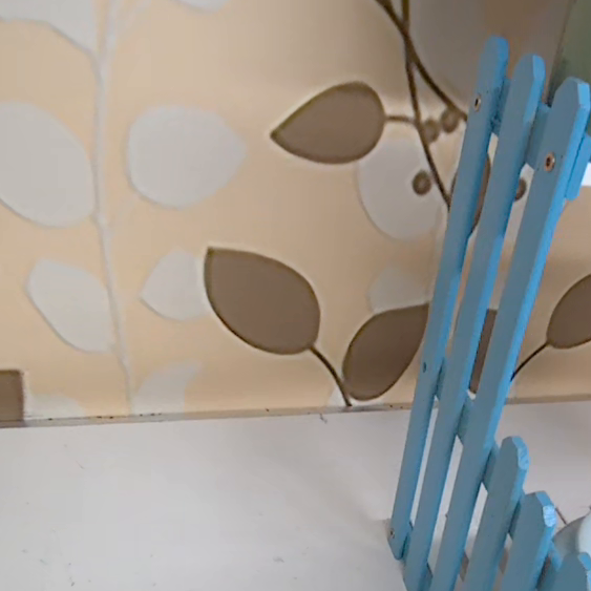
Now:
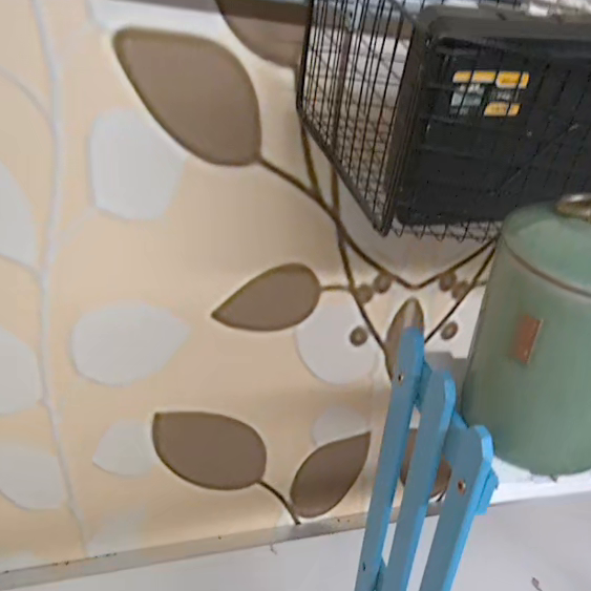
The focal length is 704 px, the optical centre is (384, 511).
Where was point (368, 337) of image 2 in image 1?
[432, 185]
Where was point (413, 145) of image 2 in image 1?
out of view
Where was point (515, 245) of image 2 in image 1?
out of view
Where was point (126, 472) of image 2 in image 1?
[175, 316]
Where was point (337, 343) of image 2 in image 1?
[399, 189]
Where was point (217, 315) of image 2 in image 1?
[277, 136]
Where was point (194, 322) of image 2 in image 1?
[253, 142]
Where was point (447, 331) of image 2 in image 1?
hidden
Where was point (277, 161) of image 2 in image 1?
out of view
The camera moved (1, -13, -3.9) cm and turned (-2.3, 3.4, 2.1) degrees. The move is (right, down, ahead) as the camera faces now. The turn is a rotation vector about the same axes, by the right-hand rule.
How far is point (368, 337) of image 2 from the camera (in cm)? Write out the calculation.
Same point in image 1: (432, 185)
Lens distortion: small, but non-square pixels can throw off triangulation
Estimated depth ≈ 59.3 cm
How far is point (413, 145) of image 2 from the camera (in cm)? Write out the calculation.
Same point in image 1: out of view, so can't triangulate
Estimated depth ≈ 32.4 cm
